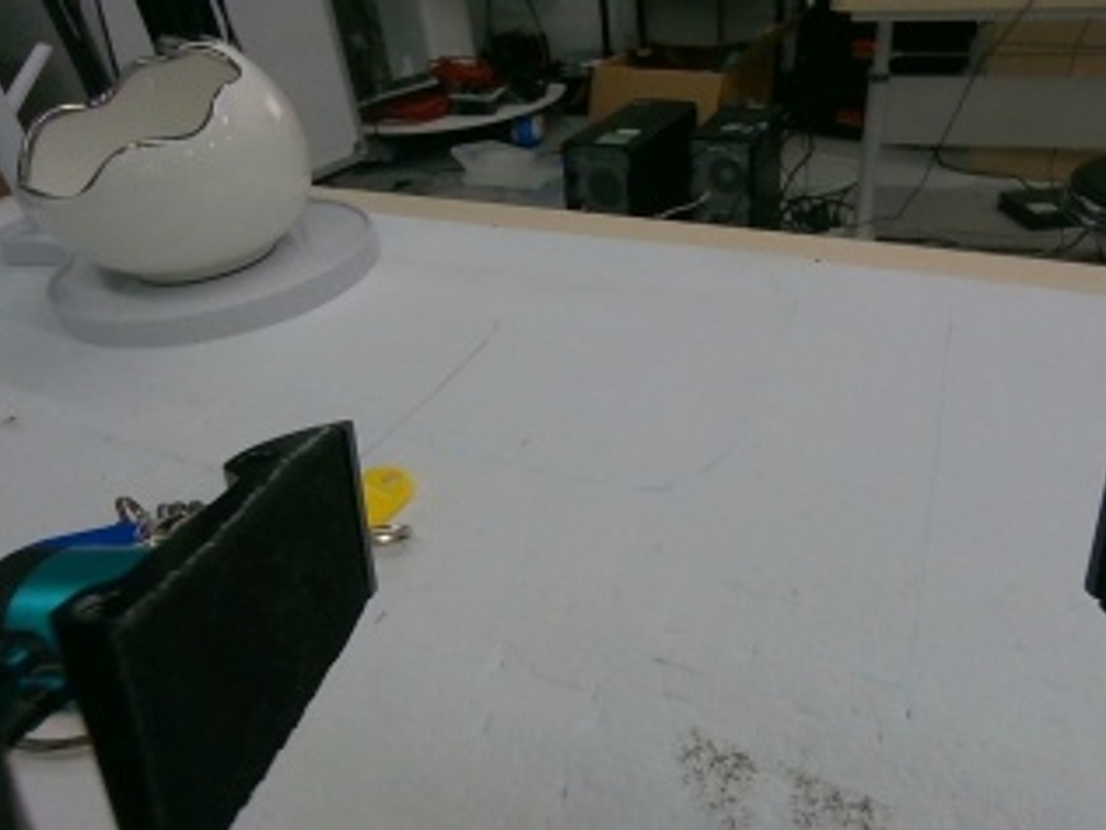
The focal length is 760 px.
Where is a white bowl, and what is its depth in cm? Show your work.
Position in the image: (166, 180)
Edges: (60, 237), (289, 109)
Size in pixels = √((289 − 60)² + (237 − 109)²) = 262 px
Real size ≈ 12.3 cm
Depth = focal length × real size ÷ size in pixels = 760 × 12.3 ÷ 262 = 35.7 cm
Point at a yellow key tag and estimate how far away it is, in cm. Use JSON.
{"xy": [386, 481], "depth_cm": 27.1}
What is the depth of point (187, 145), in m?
0.342
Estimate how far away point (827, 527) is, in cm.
24.3
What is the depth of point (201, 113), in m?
0.432
